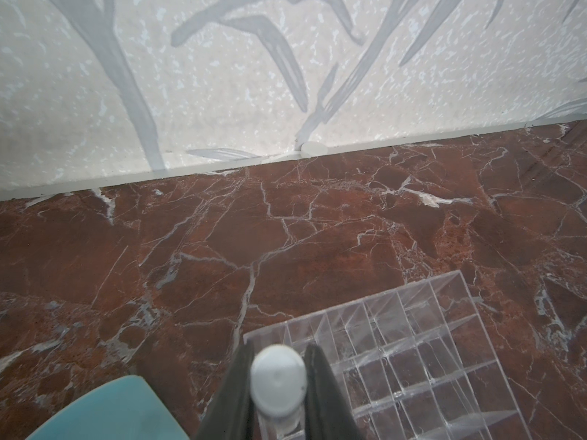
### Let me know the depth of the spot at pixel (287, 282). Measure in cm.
That's 23.3 centimetres.

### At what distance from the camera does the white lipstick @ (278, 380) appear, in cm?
It's about 7.8 centimetres away.

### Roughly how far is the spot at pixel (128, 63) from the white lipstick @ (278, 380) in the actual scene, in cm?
Approximately 30.3 centimetres.

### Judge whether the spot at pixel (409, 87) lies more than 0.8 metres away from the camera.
no

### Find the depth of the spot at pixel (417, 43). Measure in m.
I'd say 0.321 metres.

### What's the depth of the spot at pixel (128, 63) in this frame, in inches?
The spot at pixel (128, 63) sits about 9.5 inches away.

